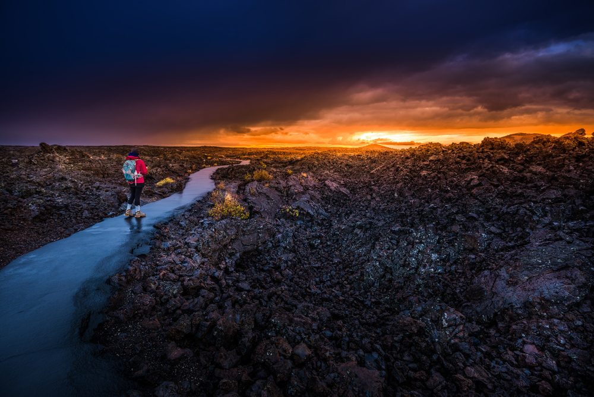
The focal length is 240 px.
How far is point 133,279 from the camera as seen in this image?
532 centimetres

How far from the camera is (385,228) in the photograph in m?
8.48

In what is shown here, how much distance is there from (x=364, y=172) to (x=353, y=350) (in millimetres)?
16255

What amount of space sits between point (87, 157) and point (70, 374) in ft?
85.6

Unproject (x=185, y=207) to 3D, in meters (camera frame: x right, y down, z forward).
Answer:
(-5.50, 0.43, 11.80)

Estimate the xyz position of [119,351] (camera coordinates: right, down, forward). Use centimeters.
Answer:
(-268, 231, 361)

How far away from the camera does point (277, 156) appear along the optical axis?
51.3 meters

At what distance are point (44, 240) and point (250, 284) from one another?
275 inches

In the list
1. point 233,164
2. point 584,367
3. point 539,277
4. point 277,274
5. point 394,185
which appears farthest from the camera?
point 233,164

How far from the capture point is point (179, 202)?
41.9ft

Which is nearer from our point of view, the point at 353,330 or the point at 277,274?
the point at 353,330

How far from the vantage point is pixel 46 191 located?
11492 millimetres

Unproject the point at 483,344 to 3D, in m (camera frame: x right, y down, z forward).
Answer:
(3.28, 2.58, 4.21)

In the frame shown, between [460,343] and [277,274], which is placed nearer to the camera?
[460,343]

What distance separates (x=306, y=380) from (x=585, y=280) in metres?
5.41

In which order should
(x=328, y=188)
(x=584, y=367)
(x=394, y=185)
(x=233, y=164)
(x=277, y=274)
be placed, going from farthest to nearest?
(x=233, y=164)
(x=328, y=188)
(x=394, y=185)
(x=277, y=274)
(x=584, y=367)

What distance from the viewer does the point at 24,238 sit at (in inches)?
296

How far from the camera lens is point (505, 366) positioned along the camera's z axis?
3768mm

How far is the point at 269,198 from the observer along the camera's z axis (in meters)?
12.8

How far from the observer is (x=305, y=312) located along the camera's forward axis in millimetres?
4945

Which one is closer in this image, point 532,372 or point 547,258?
point 532,372

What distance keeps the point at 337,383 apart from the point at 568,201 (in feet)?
26.0

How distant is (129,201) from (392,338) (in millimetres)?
10253
